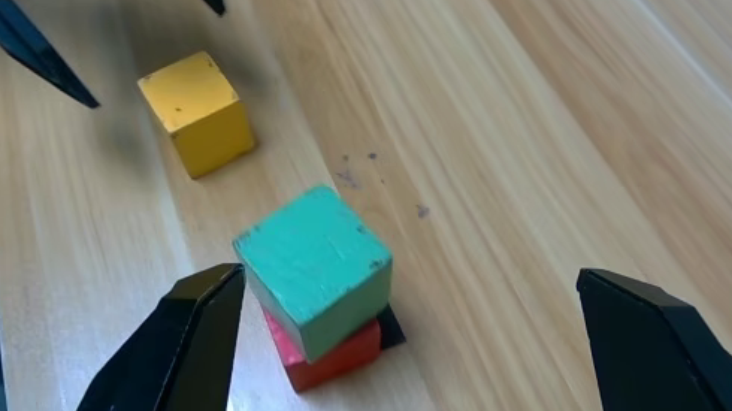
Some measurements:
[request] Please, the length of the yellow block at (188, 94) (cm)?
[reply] ~5.5 centimetres
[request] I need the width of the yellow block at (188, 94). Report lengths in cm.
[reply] ~3.8 centimetres
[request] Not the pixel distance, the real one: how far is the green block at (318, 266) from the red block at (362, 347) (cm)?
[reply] ~5.4 centimetres
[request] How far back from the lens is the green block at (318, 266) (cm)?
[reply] ~20.2 centimetres
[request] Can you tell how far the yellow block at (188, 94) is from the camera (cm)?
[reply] ~29.1 centimetres
